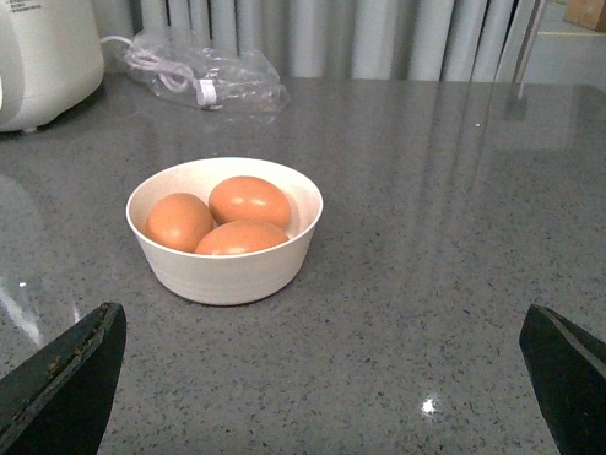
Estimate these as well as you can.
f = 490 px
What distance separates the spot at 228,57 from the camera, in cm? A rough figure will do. 59 centimeters.
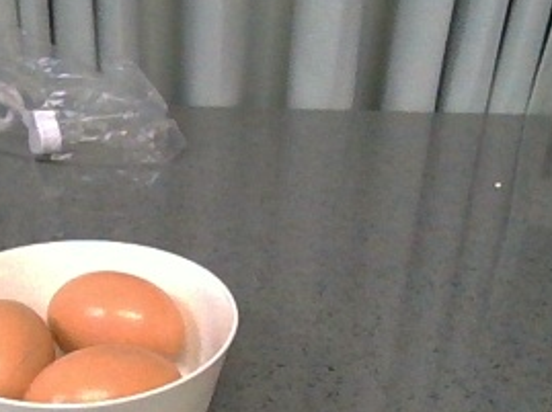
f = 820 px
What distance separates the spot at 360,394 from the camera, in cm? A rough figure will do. 33 centimeters.
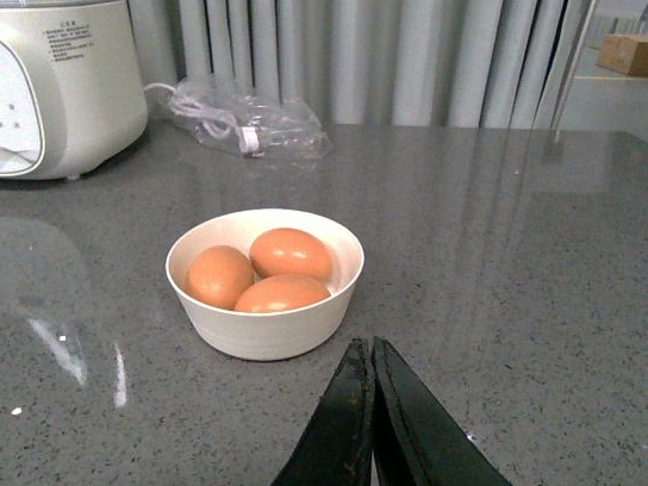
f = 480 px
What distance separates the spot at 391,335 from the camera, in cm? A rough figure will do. 29 centimeters.
